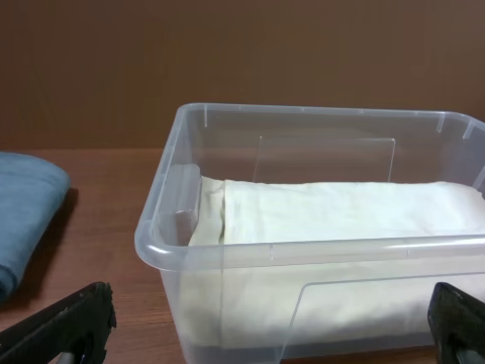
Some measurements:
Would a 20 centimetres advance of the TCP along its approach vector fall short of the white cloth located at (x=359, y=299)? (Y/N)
N.
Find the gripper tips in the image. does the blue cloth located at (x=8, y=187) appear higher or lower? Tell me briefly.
The blue cloth located at (x=8, y=187) is higher in the image.
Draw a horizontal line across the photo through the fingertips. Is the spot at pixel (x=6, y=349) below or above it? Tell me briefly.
The spot at pixel (x=6, y=349) appears below the fingertips in the photo.
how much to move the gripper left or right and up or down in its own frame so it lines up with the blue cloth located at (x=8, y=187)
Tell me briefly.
Go 29.9 centimetres left and 9.4 centimetres down.
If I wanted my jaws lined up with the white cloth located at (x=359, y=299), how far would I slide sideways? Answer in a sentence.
To line the gripper up with the white cloth located at (x=359, y=299), it needs to move 5.8 centimetres right.
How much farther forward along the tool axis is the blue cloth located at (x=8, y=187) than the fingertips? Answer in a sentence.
The remaining forward travel before the fingers are even with the blue cloth located at (x=8, y=187) is 25.4 centimetres.
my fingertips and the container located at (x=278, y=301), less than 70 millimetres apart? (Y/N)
N.
